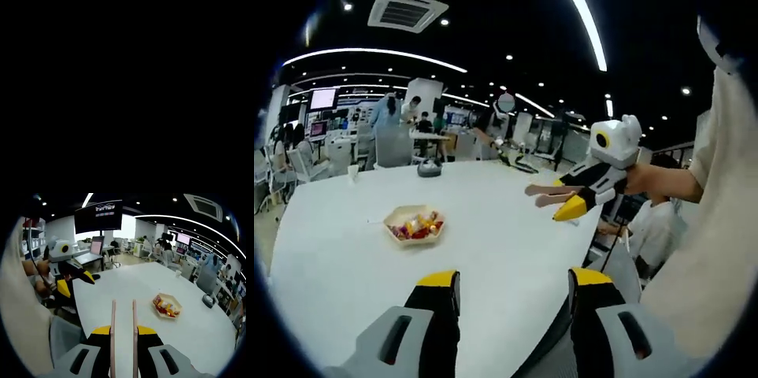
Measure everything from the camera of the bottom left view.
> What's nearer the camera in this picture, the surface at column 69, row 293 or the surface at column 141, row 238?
The surface at column 69, row 293
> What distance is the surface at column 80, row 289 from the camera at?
Approx. 547 mm
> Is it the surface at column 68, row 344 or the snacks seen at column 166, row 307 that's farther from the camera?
The snacks seen at column 166, row 307
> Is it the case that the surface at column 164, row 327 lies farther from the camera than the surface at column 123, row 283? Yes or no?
No
